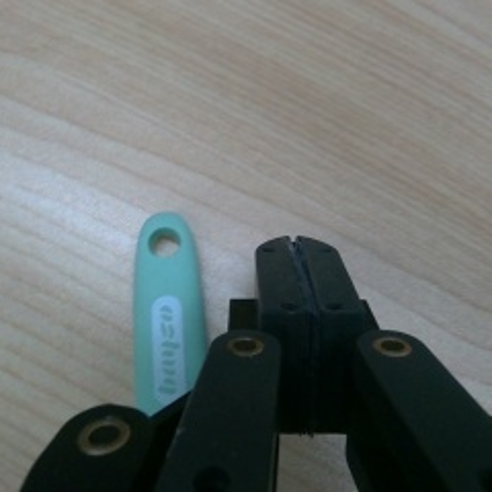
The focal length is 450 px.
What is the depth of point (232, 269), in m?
0.117
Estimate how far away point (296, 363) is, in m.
0.077
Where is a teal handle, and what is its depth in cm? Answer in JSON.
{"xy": [171, 339], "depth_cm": 10.5}
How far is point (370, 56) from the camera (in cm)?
13.9
